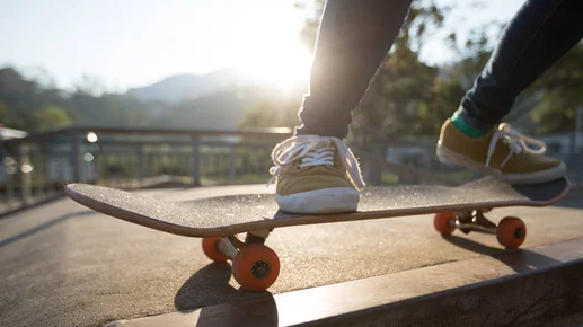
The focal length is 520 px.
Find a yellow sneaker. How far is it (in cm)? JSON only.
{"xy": [500, 155], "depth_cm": 95.9}
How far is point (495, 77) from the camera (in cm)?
91.2
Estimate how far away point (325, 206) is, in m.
0.708
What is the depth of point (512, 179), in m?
0.979
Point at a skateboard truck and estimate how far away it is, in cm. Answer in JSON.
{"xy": [482, 224], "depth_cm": 101.2}
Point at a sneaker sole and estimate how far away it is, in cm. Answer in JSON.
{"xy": [497, 173], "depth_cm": 98.5}
